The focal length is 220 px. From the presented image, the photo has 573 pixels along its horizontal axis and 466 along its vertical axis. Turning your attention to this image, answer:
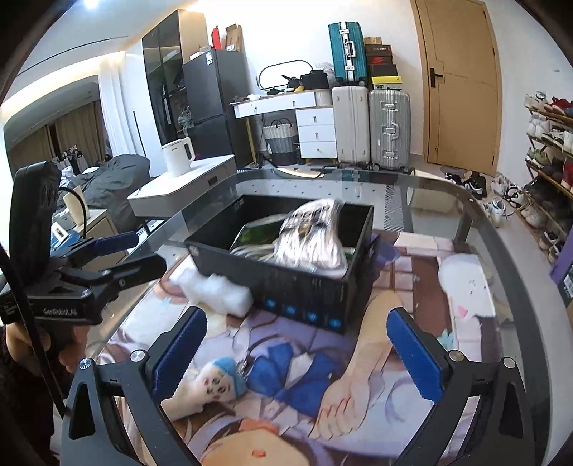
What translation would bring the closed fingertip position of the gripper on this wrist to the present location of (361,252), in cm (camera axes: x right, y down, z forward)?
(5.6, -3.3, 5.9)

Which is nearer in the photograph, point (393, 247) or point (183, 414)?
point (183, 414)

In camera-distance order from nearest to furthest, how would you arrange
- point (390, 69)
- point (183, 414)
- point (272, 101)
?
point (183, 414), point (390, 69), point (272, 101)

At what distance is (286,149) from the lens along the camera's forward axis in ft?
6.614

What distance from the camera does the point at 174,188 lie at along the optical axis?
0.973m

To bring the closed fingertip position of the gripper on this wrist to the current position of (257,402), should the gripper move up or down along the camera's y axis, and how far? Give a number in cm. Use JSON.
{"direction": "down", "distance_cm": 9.0}

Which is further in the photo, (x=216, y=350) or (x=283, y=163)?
(x=283, y=163)

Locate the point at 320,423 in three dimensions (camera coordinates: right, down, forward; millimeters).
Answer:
(18, 134, 128)

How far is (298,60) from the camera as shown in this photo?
1619mm

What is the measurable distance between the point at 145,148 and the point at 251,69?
1.962m

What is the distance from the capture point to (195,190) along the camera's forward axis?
106.5 cm

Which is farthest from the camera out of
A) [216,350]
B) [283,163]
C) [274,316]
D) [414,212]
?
[283,163]

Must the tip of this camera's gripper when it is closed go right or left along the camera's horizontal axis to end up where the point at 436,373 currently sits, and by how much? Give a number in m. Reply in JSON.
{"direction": "right", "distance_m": 0.047}

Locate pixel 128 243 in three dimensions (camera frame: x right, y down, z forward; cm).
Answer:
(-19.3, -0.5, 19.7)

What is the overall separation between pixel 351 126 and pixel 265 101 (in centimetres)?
82.4

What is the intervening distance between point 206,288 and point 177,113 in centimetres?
293.9

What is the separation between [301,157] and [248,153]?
0.695 m

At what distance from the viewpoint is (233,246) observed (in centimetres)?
25.6

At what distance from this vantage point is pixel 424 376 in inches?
2.44

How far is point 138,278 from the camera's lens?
0.121 meters

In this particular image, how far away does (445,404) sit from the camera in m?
0.040

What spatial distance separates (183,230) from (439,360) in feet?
1.509

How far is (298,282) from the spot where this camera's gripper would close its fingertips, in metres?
0.043

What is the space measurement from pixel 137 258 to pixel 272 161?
7.545ft

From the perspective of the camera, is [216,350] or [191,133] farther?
[191,133]

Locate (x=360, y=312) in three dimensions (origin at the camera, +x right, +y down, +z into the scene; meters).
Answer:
(0.064, 0.065, 0.210)

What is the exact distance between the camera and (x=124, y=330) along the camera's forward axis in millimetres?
207
